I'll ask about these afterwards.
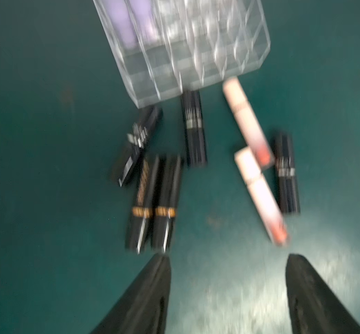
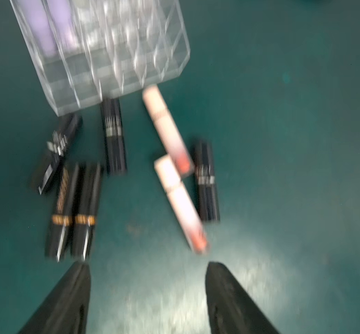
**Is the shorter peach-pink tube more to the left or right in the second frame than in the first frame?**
left

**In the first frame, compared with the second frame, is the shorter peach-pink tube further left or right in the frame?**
right

